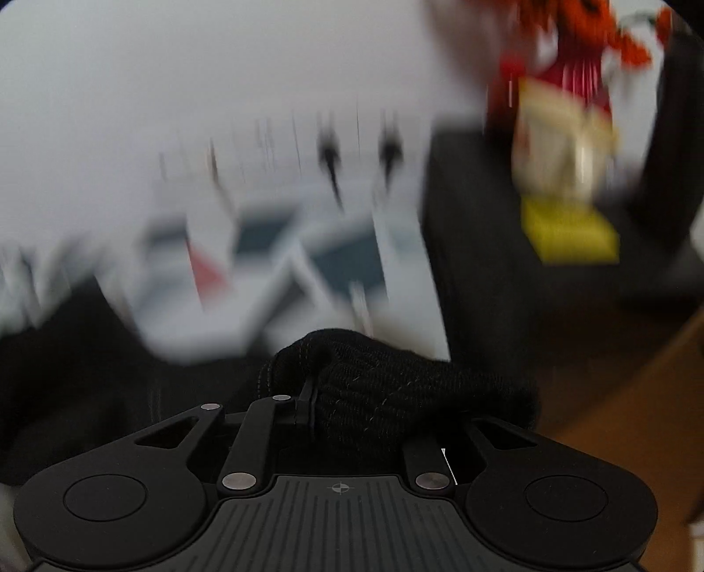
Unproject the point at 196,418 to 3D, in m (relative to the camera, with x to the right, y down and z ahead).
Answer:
(-0.039, 0.031, 0.079)

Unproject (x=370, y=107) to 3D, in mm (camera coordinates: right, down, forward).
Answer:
(38, -234, 333)

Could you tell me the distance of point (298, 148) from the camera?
1.206 ft

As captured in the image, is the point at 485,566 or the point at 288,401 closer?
the point at 485,566

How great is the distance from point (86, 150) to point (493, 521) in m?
0.560

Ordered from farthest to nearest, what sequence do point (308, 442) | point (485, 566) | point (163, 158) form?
1. point (163, 158)
2. point (308, 442)
3. point (485, 566)

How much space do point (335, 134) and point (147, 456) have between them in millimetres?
386

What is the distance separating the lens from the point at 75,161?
338 mm

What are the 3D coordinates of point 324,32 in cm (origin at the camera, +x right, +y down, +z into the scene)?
(-1.5, -30.8, 27.3)

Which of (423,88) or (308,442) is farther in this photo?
(423,88)

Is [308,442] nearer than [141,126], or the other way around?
[308,442]

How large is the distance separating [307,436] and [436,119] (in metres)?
0.391

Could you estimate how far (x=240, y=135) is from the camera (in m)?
0.354

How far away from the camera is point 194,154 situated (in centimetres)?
36.8

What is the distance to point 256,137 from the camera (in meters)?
0.358

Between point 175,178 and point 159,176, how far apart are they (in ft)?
0.089

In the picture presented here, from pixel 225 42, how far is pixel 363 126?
8.09 inches

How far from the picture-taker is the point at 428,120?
34.2cm

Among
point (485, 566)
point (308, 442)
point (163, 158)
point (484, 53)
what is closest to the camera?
point (485, 566)

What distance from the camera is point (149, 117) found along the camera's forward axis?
326 millimetres

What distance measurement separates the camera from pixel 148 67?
0.281 meters

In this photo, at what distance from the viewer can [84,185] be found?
367 mm

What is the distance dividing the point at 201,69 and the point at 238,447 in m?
0.420
